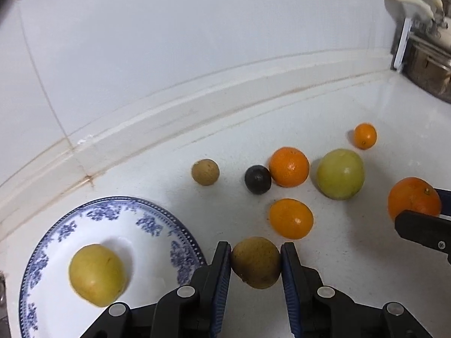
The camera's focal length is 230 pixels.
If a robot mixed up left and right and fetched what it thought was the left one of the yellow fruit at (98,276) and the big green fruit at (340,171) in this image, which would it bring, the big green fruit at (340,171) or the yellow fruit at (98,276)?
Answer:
The big green fruit
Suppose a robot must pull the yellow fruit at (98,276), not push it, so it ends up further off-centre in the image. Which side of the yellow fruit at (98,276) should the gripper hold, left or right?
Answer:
Left
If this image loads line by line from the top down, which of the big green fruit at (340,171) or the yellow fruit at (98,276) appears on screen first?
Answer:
The big green fruit
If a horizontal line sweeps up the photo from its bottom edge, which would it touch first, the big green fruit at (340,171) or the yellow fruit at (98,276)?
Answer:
The yellow fruit
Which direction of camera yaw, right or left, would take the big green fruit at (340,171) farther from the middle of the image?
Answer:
Left
